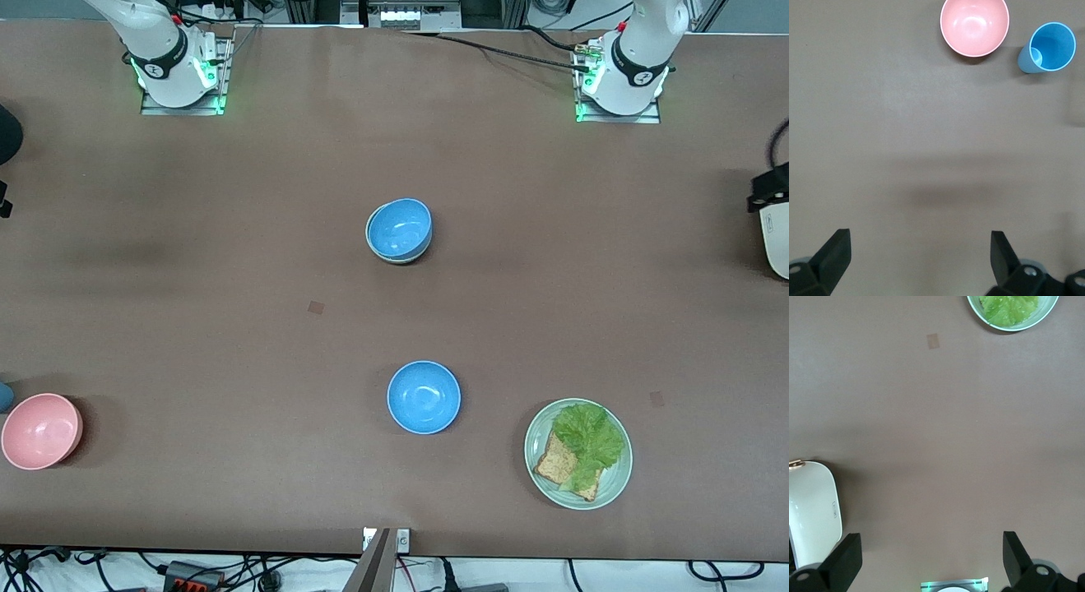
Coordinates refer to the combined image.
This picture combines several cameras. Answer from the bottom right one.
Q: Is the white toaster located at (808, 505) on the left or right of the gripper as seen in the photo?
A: left
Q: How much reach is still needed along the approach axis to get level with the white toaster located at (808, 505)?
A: 297 millimetres
